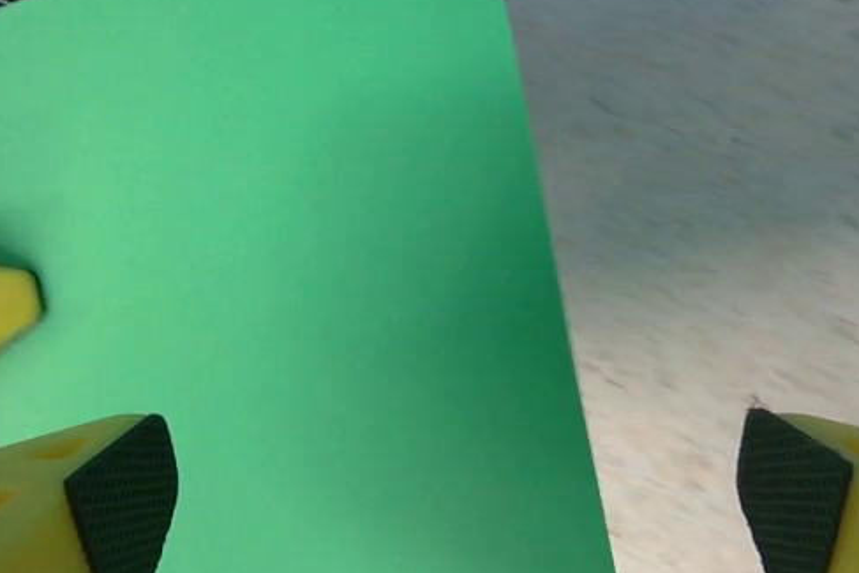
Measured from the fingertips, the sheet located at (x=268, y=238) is 3.6 inches away.
